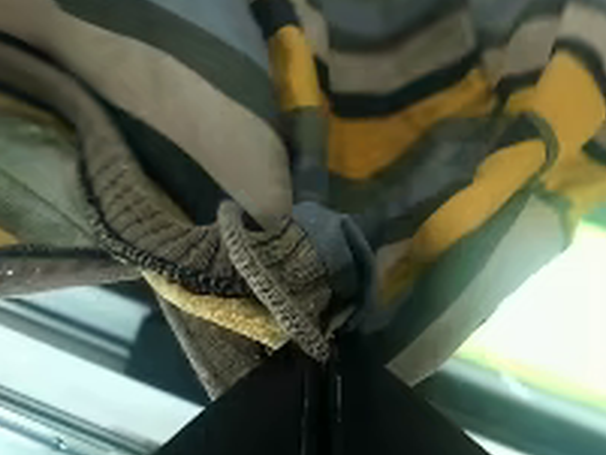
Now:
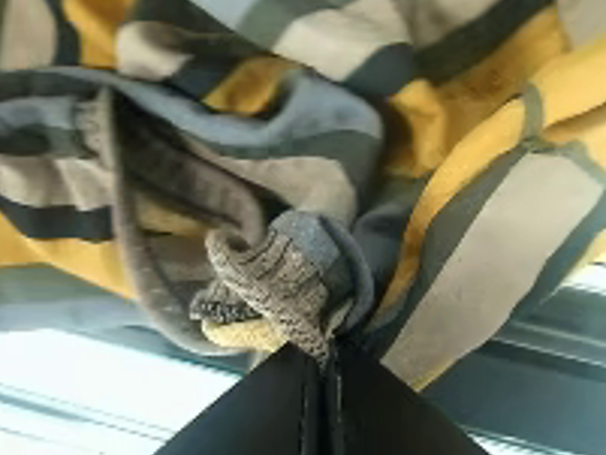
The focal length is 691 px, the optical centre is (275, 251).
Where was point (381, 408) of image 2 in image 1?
on the gripper
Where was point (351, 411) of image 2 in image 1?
on the gripper
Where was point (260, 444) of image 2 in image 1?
on the gripper
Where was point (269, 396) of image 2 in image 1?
on the gripper
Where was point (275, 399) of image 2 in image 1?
on the gripper
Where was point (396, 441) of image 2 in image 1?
on the gripper
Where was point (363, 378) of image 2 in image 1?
on the gripper
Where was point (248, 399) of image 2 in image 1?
on the gripper
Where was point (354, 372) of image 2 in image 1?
on the gripper
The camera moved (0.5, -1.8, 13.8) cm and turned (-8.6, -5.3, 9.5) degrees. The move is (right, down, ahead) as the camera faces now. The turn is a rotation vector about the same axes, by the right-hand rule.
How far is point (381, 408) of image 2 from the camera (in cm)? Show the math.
Same point in image 1: it moves with the camera, so can't triangulate
Depth ~ 12.0 cm
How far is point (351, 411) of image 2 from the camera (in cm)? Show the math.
Same point in image 1: it moves with the camera, so can't triangulate
Depth ~ 12.2 cm
